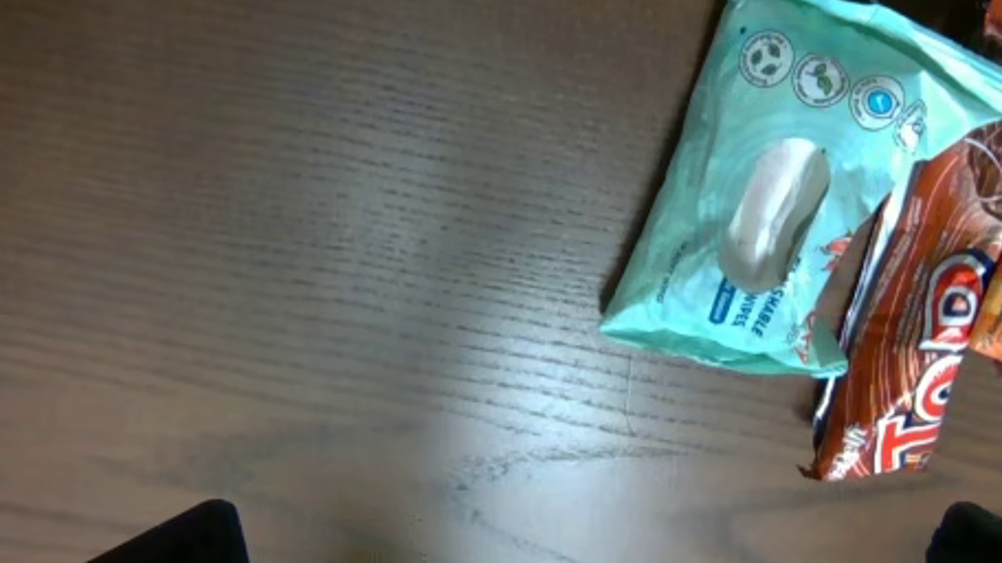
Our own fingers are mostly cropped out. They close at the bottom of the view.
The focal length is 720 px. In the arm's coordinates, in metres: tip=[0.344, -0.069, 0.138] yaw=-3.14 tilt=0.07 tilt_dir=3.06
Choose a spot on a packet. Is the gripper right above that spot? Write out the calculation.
Packet: at (836, 93)
Where the gripper would land: (551, 188)
Offset right in the image ~ 0.070 m
Offset up in the image ~ 0.038 m
Image right, in the arm's axes = (cos(yaw), sin(yaw)) = (cos(-3.14), sin(-3.14)) = (-1.000, -0.002)
Image up, in the arm's axes = (-sin(yaw), cos(yaw)) = (0.002, -1.000)
Move = offset right * image right + offset up * image up = 0.070 * (-1.000, -0.002) + 0.038 * (0.002, -1.000) = (-0.070, -0.038) m
Goal = tip + move = (0.344, -0.069) + (-0.070, -0.038) = (0.274, -0.107) m
Distance to move = sqrt((-0.070)**2 + (-0.038)**2) = 0.080 m
Lined up (within 0.02 m)? 0.080 >= 0.02, so no
